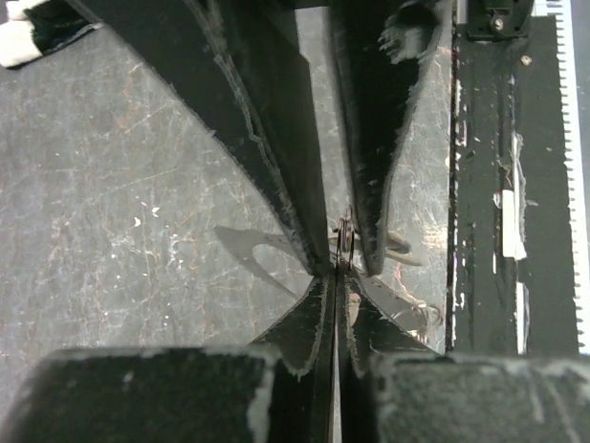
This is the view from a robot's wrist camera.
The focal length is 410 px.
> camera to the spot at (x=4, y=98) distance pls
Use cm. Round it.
60
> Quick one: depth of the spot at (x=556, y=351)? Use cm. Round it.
35
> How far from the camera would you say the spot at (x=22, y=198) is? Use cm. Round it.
55
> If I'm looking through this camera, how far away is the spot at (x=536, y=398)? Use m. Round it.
0.03
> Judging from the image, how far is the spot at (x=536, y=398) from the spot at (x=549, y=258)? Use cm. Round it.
42
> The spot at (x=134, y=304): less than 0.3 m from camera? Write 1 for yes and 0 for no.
0
